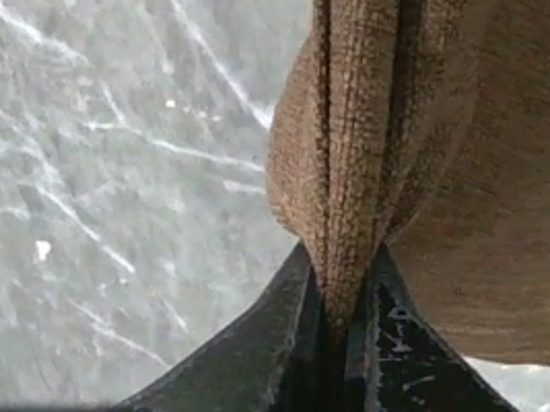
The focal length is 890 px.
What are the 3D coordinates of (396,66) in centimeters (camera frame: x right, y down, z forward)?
(1.6, -1.8, 11.5)

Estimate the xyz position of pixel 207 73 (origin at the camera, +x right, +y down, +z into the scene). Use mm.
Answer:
(-34, -70, 471)

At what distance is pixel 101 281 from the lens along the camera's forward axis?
1.773ft

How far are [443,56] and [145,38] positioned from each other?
390 millimetres

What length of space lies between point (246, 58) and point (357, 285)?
0.355 m

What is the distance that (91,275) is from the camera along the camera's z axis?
0.543m

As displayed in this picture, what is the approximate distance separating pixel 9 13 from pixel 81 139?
87 mm

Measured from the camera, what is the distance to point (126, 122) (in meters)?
0.506

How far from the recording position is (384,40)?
0.353ft

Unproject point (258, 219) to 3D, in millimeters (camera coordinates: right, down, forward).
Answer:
(-7, 6, 473)

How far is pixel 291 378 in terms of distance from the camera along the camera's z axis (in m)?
0.087

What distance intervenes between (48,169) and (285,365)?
475 mm

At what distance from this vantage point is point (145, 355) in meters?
0.535

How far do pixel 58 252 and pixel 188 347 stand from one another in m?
0.103

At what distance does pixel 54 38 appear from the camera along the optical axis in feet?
1.710

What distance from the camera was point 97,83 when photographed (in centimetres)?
51.1

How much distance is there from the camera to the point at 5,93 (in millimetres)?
550
